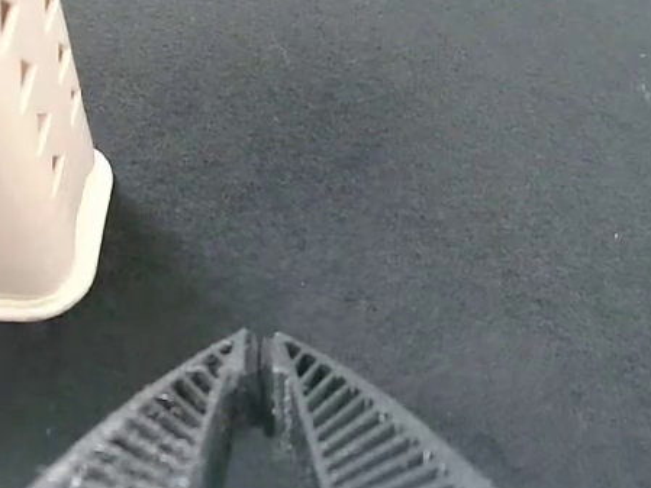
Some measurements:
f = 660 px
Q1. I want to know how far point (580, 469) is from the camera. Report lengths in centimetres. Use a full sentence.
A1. Measured from the camera, point (580, 469) is 18.9 centimetres away.

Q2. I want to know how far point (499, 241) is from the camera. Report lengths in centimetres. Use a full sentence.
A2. Measured from the camera, point (499, 241) is 23.2 centimetres away.

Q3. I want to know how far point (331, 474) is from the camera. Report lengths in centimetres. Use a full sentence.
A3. Measured from the camera, point (331, 474) is 9.3 centimetres away.

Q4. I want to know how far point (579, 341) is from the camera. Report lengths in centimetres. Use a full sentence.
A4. Measured from the camera, point (579, 341) is 21.3 centimetres away.

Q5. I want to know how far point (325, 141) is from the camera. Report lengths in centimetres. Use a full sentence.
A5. Measured from the camera, point (325, 141) is 25.1 centimetres away.

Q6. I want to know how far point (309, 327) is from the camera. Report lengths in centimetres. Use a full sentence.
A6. Measured from the camera, point (309, 327) is 20.5 centimetres away.

